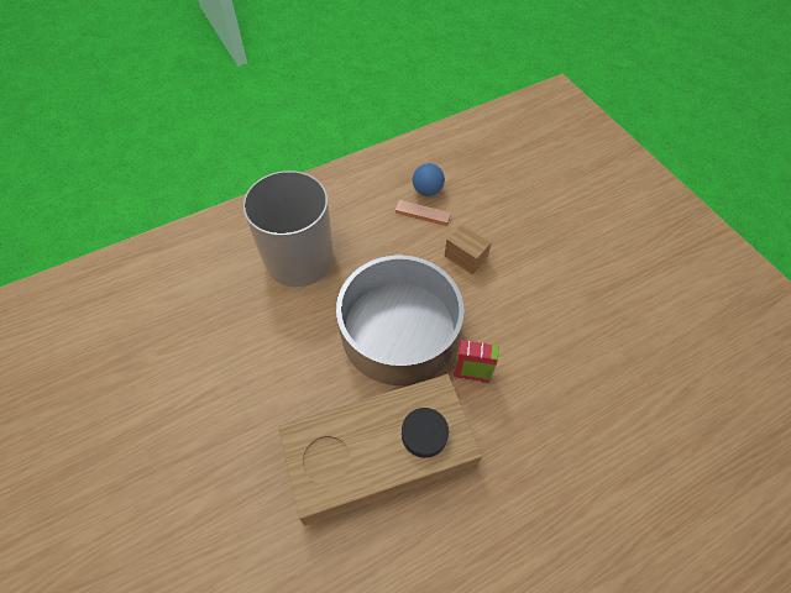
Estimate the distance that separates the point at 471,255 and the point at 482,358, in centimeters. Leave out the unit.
14
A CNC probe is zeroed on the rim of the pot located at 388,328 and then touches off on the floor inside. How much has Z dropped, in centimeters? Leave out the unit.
5
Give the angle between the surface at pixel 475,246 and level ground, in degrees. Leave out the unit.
1
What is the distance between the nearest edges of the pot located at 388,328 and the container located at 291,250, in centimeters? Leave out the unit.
4
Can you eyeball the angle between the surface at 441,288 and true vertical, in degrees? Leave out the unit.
1
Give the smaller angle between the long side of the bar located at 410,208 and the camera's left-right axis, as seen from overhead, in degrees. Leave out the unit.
17
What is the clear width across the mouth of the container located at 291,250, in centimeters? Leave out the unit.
8
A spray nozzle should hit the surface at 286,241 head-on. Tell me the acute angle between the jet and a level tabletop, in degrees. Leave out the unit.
0
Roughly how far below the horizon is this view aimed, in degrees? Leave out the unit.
59
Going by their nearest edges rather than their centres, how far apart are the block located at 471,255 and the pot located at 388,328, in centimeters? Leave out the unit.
5
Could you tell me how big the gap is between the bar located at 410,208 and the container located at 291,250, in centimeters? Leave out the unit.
9
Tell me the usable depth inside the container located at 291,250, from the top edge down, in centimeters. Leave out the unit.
9
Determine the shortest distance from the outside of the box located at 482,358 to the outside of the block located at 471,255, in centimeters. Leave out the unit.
11
